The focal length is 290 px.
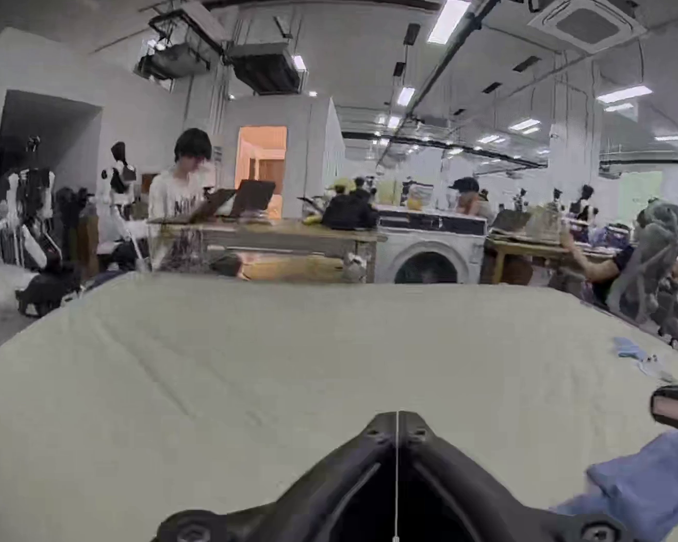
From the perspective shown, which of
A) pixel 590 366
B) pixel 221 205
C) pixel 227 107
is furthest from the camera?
pixel 227 107

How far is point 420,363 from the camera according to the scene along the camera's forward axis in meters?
0.554

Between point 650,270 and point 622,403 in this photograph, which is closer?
point 622,403

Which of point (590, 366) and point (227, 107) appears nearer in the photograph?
point (590, 366)

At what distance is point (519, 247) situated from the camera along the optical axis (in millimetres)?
1369

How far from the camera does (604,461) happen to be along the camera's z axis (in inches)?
9.34

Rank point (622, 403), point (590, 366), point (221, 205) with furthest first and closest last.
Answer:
point (221, 205) > point (590, 366) > point (622, 403)

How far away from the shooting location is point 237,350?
584mm

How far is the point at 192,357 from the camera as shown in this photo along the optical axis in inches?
21.11

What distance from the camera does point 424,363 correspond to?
554 mm

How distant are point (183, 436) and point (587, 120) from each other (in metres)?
7.868

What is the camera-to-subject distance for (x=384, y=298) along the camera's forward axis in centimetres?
96.4

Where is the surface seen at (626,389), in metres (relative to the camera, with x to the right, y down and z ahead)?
(0.593, 0.251, 0.373)

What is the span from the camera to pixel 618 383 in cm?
40.1

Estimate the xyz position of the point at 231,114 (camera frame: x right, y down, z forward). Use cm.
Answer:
(-242.2, -332.0, 557.3)

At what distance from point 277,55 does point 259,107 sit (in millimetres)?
1561

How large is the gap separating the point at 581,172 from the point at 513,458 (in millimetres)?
7109

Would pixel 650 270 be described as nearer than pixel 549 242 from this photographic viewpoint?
Yes

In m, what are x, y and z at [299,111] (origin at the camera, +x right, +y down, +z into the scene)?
(-0.958, -3.398, 5.742)

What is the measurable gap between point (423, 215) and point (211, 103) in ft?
18.621

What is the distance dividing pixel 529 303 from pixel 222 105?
6.648 metres

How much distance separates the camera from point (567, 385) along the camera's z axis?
43.2 centimetres

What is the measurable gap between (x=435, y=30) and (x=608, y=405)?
4532 mm
